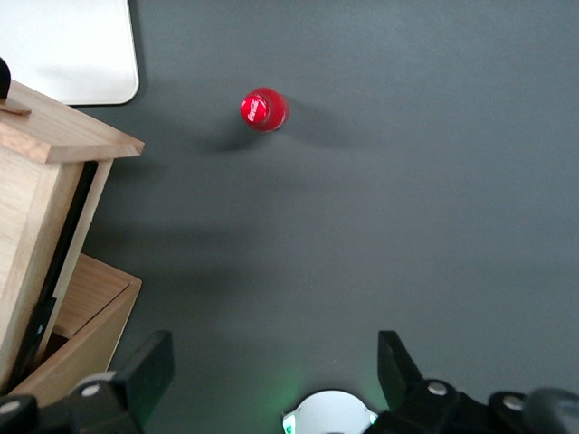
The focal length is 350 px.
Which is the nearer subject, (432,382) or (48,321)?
(432,382)

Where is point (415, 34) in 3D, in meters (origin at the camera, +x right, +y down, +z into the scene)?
(0.175, -0.263, 0.497)

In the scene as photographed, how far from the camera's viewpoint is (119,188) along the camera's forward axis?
21.88 inches

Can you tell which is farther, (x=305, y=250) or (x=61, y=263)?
(x=305, y=250)

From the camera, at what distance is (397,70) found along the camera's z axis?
0.509 metres

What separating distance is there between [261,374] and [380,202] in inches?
14.99

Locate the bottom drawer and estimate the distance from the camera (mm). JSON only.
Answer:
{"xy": [86, 316], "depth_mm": 479}

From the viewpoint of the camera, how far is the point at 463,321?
61.0 cm

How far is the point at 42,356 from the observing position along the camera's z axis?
0.394 metres

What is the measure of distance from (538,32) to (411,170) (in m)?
0.259

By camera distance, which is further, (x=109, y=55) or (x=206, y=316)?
(x=206, y=316)

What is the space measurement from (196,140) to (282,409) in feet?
1.687

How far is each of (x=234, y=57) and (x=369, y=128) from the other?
8.88 inches

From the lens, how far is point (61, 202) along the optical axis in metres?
0.302

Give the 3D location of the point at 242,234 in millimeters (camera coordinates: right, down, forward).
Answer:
(-83, 28, 574)

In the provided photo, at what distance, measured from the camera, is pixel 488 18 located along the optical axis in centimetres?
49.1

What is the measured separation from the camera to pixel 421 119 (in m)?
0.526

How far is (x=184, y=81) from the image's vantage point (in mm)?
515
